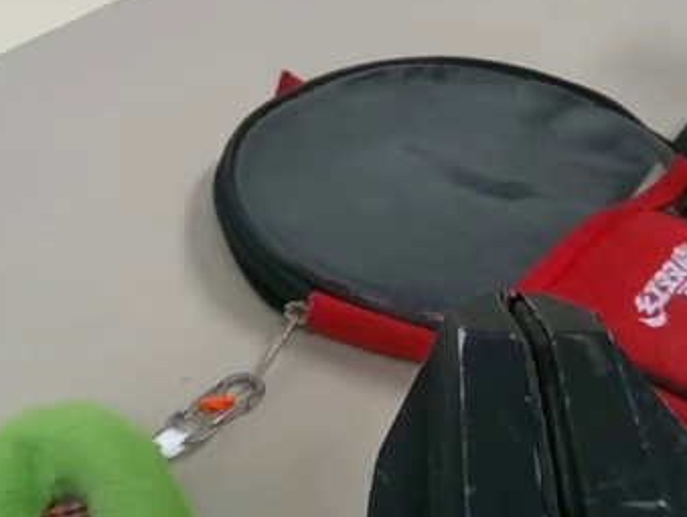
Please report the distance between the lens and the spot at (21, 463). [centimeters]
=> about 21.9 centimeters
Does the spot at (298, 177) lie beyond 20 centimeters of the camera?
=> yes
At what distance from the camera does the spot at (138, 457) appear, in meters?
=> about 0.218 meters
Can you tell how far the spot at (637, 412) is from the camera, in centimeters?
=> about 6.7 centimeters
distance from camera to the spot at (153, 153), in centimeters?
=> about 36.6 centimeters
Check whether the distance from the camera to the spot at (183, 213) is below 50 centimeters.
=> yes
